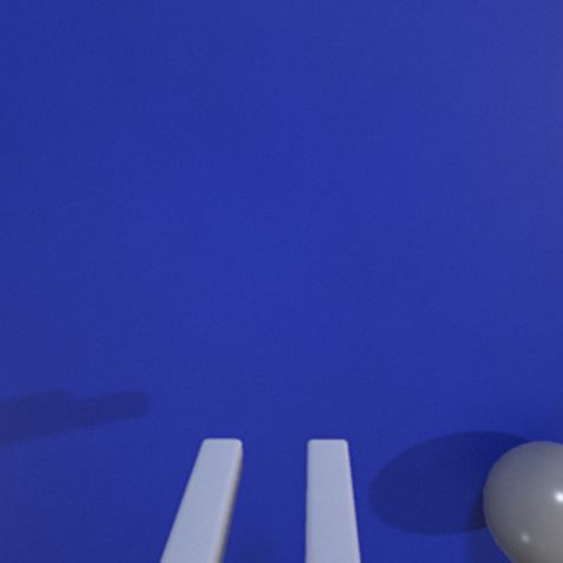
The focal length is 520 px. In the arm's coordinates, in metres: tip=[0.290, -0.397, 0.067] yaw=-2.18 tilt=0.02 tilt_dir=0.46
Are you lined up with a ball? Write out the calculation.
Ball: at (554, 506)
Going straight down, the gripper lands at: (288, 363)
Error right in the image ≈ 0.081 m
Error up in the image ≈ -0.029 m
Image right, in the arm's axes = (cos(yaw), sin(yaw)) = (cos(-2.18), sin(-2.18)) = (-0.572, -0.820)
Image up, in the arm's axes = (-sin(yaw), cos(yaw)) = (0.820, -0.572)
Move = error right × image right + error up × image up = 0.081 × (-0.572, -0.820) + (-0.029) × (0.820, -0.572) = (-0.070, -0.050) m
Goal = tip + move = (0.290, -0.397) + (-0.070, -0.050) = (0.220, -0.447) m
Length of the move = √((-0.070)² + (-0.050)²) = 0.086 m
Lined up (within 0.02 m)? 0.086 ≥ 0.02, so no
